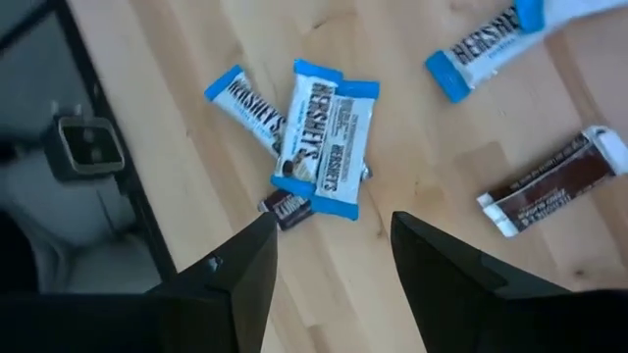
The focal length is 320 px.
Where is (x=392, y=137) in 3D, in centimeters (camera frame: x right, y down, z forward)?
(5.4, -2.5, 21.7)

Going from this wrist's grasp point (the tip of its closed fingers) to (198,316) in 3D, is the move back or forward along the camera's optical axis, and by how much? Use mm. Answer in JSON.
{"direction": "back", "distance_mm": 64}

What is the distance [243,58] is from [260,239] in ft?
0.650

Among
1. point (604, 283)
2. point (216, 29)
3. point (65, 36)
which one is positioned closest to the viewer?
point (604, 283)

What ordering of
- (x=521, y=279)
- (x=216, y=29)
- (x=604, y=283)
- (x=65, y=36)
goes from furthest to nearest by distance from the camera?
(x=65, y=36), (x=216, y=29), (x=604, y=283), (x=521, y=279)

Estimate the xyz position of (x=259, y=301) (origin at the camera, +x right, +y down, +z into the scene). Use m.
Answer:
(-0.013, 0.031, 0.079)

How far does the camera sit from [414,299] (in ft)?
0.315

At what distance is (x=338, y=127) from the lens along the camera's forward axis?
0.706 feet

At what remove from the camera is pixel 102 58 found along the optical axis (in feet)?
0.949

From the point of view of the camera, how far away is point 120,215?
11.62 inches

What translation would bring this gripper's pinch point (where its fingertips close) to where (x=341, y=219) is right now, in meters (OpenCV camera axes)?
(0.011, 0.013, 0.124)

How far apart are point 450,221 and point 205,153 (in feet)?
0.633

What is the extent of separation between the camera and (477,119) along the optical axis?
20.0cm

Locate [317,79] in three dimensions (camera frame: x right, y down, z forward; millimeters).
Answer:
(3, -64, 216)

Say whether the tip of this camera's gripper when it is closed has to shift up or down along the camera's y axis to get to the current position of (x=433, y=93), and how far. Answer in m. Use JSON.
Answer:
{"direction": "up", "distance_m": 0.071}

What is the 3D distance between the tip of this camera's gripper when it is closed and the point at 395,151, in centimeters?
12.2

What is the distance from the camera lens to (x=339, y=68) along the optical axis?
0.224 meters

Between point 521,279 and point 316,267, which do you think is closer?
point 521,279

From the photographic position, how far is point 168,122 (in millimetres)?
272

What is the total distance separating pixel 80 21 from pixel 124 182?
6.13 inches

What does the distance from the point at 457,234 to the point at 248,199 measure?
6.07 inches

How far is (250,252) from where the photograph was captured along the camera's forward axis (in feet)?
0.249

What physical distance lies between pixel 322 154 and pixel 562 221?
0.500ft

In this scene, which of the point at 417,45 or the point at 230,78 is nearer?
the point at 417,45

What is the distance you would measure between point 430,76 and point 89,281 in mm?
358

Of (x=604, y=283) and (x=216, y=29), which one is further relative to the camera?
(x=216, y=29)

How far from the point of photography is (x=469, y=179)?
0.672 ft
